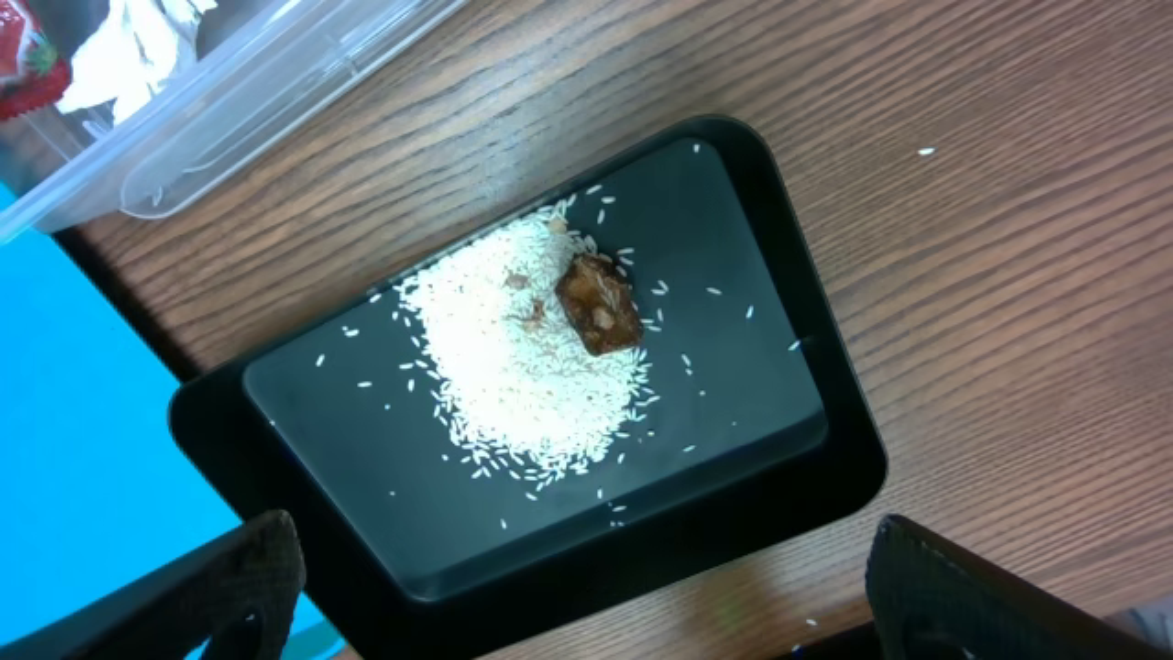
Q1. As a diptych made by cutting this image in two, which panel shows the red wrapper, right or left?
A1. left

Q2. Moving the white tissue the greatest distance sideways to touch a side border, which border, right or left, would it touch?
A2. right

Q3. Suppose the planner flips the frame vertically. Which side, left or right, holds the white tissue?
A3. left

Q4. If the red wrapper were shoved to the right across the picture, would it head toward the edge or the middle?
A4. the middle

